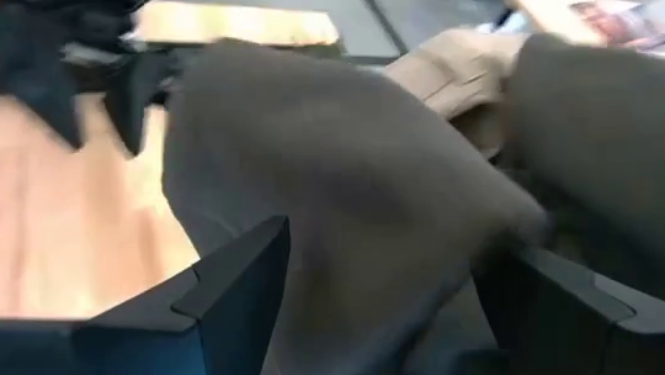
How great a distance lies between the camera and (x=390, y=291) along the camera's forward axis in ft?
0.313

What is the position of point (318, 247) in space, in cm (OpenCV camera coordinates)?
(-0.4, 1.6, 10.9)

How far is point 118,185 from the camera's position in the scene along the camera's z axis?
416 mm

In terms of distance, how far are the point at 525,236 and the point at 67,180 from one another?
437 mm

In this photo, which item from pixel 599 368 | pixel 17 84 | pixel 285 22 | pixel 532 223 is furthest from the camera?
pixel 285 22

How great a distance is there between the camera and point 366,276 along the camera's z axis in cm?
10.0

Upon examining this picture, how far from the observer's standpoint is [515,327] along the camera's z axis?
0.280 feet

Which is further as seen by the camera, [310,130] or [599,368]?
[310,130]

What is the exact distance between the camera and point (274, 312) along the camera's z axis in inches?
3.94

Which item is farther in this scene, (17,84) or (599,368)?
(17,84)

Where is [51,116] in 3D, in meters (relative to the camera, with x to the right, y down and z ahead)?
(-0.157, -0.040, 0.224)

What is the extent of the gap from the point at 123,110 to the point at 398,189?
0.224 m

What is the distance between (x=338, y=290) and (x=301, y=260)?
1.4 centimetres

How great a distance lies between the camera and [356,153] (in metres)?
0.107

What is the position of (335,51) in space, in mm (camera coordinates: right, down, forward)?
(5, -222, 648)

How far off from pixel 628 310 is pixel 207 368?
0.218 ft

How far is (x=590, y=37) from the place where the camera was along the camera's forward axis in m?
0.994

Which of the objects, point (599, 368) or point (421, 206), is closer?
point (599, 368)

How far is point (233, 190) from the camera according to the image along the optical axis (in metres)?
0.129

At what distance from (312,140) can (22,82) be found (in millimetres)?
205

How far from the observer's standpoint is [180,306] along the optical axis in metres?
0.062

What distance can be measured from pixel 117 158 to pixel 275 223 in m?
0.396

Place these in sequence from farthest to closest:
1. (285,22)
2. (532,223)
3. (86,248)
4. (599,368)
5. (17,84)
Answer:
(285,22) → (86,248) → (17,84) → (532,223) → (599,368)
